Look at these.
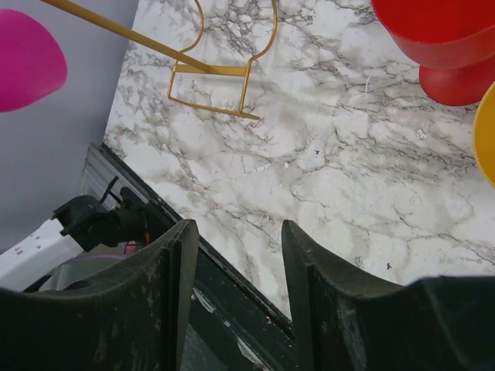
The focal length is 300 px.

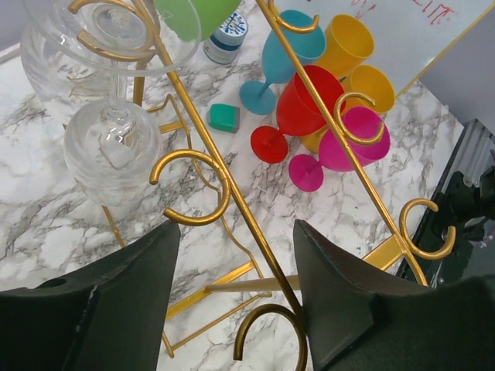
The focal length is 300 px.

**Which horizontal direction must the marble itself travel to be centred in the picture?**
right

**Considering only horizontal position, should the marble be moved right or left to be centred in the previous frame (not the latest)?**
left

